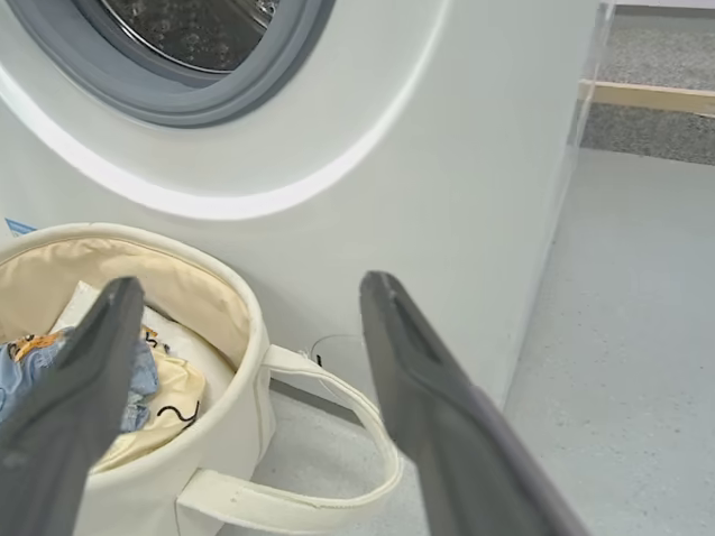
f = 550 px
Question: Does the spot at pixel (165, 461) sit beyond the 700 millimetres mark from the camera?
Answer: no

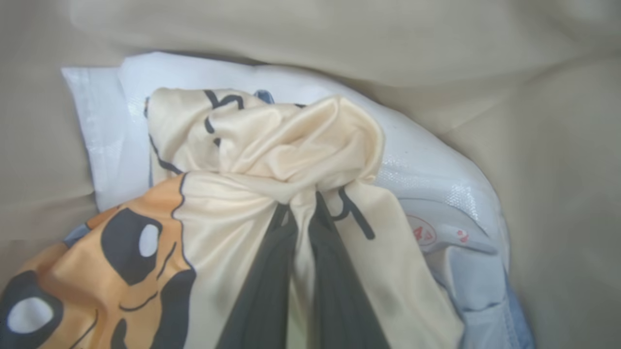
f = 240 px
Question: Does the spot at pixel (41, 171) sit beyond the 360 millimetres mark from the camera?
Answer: no

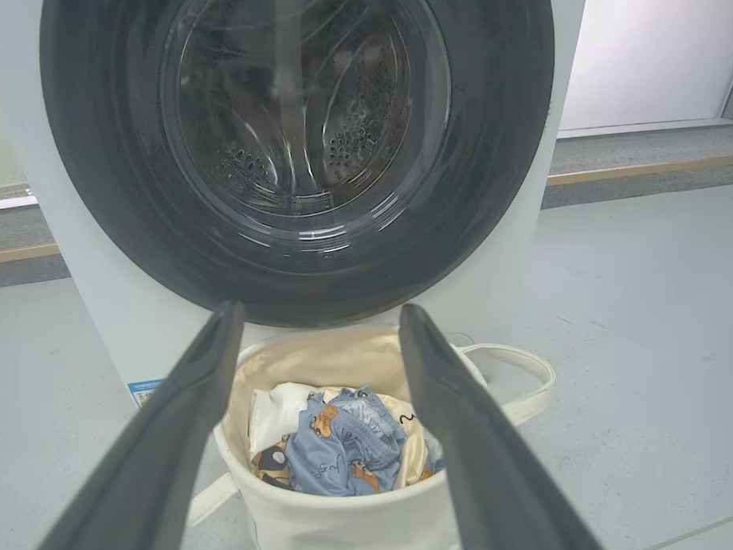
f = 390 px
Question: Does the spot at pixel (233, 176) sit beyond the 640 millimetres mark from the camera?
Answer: no

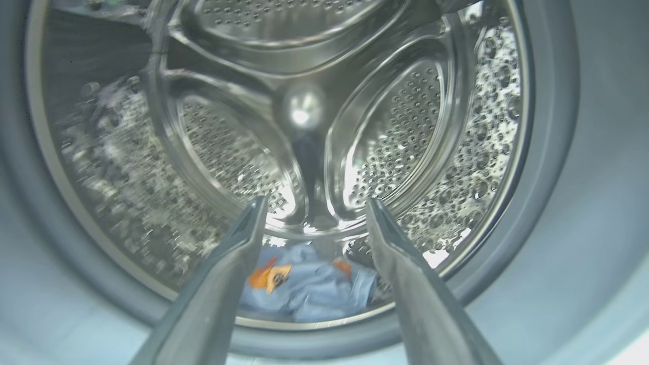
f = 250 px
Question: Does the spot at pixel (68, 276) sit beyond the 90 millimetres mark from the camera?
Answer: yes

